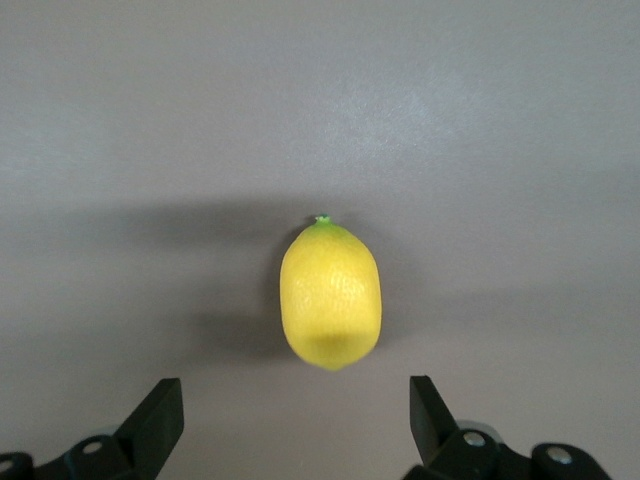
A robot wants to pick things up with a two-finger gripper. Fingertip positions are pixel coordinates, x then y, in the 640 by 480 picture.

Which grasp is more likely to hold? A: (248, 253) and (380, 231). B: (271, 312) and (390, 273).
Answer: B

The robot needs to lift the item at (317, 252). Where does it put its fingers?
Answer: [[264, 298], [395, 281]]

